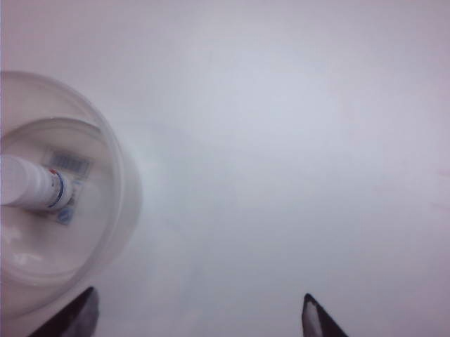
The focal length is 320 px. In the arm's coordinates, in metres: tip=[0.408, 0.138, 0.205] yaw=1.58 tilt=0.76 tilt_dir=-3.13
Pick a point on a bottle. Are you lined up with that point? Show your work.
Bottle: at (31, 186)
Spot straight below the gripper: (220, 256)
Offset right in the image ≈ -0.121 m
Offset up in the image ≈ 0.045 m
Image right, in the arm's axes = (cos(yaw), sin(yaw)) = (cos(1.58), sin(1.58)) = (-0.009, 1.000)
Image up, in the arm's axes = (-sin(yaw), cos(yaw)) = (-1.000, -0.009)
Move = offset right · image right + offset up · image up = -0.121 · (-0.009, 1.000) + 0.045 · (-1.000, -0.009) = (-0.044, -0.121) m
Goal = tip + move = (0.408, 0.138) + (-0.044, -0.121) = (0.364, 0.017) m
Length of the move = √((-0.044)² + (-0.121)²) = 0.129 m
Lined up (within 0.02 m)? 0.129 ≥ 0.02, so no
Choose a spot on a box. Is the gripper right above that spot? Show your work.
Box: at (124, 182)
Spot straight below the gripper: (220, 256)
Offset right in the image ≈ -0.083 m
Offset up in the image ≈ 0.059 m
Image right, in the arm's axes = (cos(yaw), sin(yaw)) = (cos(1.58), sin(1.58)) = (-0.009, 1.000)
Image up, in the arm's axes = (-sin(yaw), cos(yaw)) = (-1.000, -0.009)
Move = offset right · image right + offset up · image up = -0.083 · (-0.009, 1.000) + 0.059 · (-1.000, -0.009) = (-0.058, -0.084) m
Goal = tip + move = (0.408, 0.138) + (-0.058, -0.084) = (0.350, 0.054) m
Length of the move = √((-0.058)² + (-0.084)²) = 0.102 m
Lined up (within 0.02 m)? 0.102 ≥ 0.02, so no
